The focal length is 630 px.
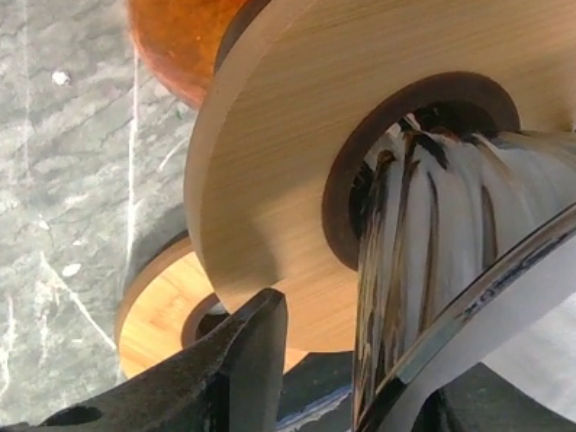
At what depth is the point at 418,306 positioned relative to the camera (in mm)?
97

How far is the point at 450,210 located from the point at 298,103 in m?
0.042

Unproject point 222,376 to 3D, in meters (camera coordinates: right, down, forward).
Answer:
(-0.009, 0.023, 0.092)

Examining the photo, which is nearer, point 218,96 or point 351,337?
point 218,96

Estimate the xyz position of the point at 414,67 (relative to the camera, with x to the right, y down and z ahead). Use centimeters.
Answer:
(2.8, -3.3, 13.8)

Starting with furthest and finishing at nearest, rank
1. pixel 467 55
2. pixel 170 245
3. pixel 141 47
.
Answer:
pixel 170 245, pixel 141 47, pixel 467 55

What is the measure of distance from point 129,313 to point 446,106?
0.204 metres

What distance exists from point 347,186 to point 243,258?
30 millimetres

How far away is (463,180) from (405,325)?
0.106ft

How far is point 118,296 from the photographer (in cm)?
32.6

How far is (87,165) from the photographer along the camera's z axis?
0.916ft

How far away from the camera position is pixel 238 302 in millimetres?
156

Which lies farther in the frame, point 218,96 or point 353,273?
point 353,273

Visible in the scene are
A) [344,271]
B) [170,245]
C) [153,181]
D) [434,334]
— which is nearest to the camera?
[434,334]

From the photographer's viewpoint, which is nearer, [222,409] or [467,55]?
[222,409]

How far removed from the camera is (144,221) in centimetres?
30.6

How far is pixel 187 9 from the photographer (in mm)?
230

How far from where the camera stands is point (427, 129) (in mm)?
147

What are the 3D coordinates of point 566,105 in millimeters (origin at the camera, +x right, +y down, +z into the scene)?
(77, -31, 166)

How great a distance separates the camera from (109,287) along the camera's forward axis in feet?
1.054

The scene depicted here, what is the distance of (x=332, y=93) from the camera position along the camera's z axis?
13.3 cm

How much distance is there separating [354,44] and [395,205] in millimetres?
34

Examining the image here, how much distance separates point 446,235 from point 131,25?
0.188m
